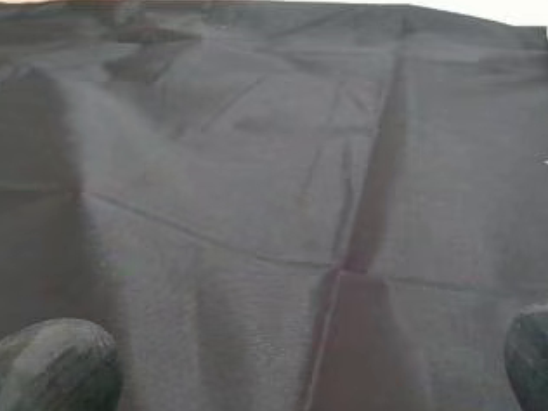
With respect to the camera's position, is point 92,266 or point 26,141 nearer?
point 92,266

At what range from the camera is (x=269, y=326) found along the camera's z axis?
0.605ft

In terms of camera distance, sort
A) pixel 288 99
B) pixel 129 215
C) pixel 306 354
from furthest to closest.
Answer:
pixel 288 99
pixel 129 215
pixel 306 354

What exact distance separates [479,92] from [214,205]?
0.611ft

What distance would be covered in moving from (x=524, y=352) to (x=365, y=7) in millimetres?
455

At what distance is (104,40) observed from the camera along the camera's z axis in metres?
0.446

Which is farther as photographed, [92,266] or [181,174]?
[181,174]

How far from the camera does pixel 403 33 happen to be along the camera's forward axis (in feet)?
1.530

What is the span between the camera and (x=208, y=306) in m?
0.189

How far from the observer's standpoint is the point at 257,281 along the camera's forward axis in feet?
0.665

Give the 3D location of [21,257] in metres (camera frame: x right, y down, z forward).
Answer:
(-0.075, 0.015, 0.205)

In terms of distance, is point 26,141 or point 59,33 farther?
point 59,33

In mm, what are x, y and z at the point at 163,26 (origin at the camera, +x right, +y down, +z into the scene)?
(-74, -119, 479)

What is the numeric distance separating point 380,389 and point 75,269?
0.304 feet

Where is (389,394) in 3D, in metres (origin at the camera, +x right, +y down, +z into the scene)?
(0.027, 0.044, 0.164)

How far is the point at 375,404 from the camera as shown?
161 millimetres

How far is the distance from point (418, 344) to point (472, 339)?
15 mm

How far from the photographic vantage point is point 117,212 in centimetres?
23.2

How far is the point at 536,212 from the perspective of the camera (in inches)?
10.02

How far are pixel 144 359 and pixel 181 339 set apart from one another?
0.012m

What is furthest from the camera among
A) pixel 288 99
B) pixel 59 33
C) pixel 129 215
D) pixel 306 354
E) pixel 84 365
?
pixel 59 33

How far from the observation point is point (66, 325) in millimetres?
89

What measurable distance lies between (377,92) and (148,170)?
0.146m
